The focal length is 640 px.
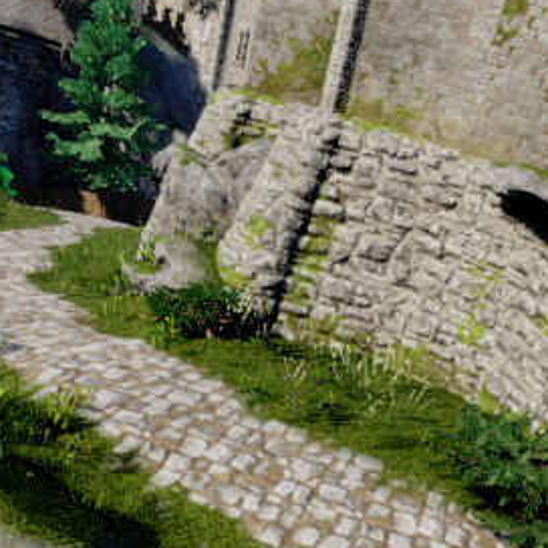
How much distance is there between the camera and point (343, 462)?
8307 millimetres

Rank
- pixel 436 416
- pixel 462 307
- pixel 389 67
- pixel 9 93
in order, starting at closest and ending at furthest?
1. pixel 436 416
2. pixel 462 307
3. pixel 389 67
4. pixel 9 93

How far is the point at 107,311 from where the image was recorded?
1346 centimetres

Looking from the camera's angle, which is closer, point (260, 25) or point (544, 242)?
point (544, 242)

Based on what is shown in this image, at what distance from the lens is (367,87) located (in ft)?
45.3

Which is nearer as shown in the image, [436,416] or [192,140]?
[436,416]

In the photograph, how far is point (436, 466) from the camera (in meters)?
8.14

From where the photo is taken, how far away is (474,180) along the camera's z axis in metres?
12.6

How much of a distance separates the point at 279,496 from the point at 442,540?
6.57ft

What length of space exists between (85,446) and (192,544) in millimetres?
1973

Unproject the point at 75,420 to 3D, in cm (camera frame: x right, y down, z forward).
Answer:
(-239, 186, 822)

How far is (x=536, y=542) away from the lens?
6.78 m

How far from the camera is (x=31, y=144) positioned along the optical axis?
34.6m

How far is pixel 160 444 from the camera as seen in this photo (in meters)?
7.89

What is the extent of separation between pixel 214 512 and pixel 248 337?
5902 mm

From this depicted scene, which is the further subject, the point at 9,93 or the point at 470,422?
the point at 9,93

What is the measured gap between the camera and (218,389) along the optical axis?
977cm

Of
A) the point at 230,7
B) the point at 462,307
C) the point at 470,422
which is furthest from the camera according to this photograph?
the point at 230,7

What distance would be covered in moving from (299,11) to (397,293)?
7.91 m

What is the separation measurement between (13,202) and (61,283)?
1130cm

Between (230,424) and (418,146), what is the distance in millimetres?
7358

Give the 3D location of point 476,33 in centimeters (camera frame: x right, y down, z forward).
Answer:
(398, -451, 1298)

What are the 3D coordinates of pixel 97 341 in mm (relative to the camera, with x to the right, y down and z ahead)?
(-2828, 1223, 11246)
